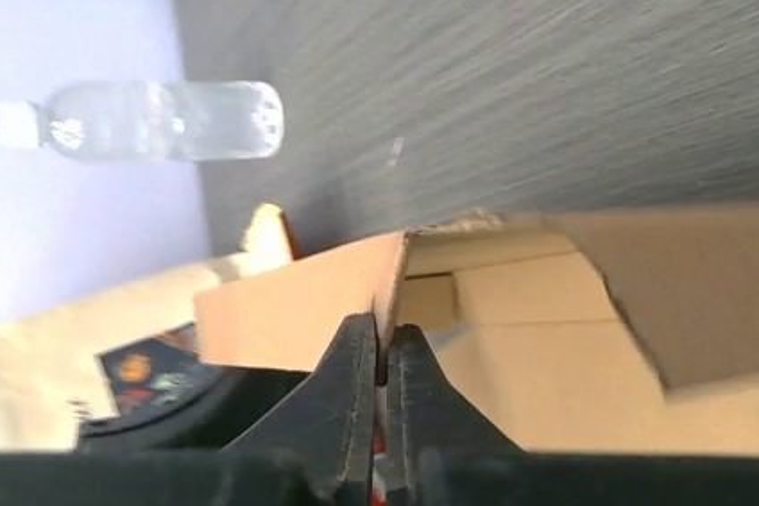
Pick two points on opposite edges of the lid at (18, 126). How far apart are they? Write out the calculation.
Real span ≈ 3.1 cm
Edges: (18, 102), (18, 147)
Span in the image = 147 - 102 = 45 px
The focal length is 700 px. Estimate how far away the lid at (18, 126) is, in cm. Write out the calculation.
Depth = focal length × real span / span in the image = 700 × 3.1 / 45 = 48.2 cm
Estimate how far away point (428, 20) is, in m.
0.398
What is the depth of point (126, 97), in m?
0.519
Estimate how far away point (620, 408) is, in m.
0.301
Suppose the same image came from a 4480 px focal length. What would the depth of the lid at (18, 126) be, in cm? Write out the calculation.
Depth = focal length × real span / span in the image = 4480 × 3.1 / 45 = 308.6 cm
